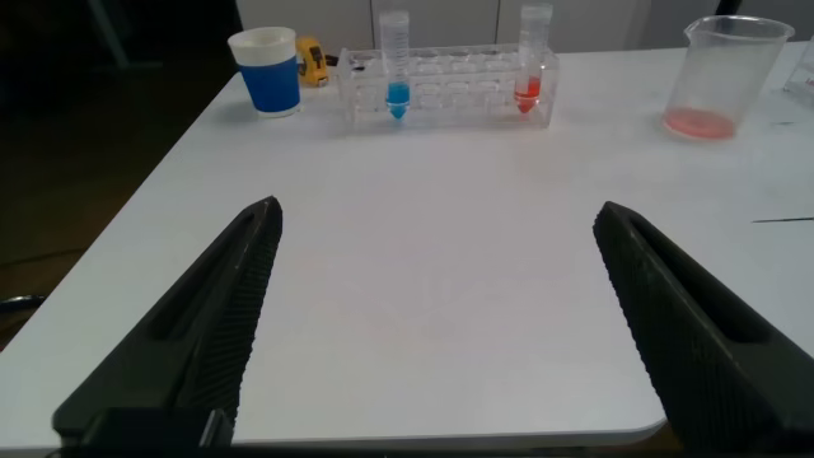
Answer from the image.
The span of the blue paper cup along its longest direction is 0.106 meters.
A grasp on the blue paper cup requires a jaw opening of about 0.063 meters.
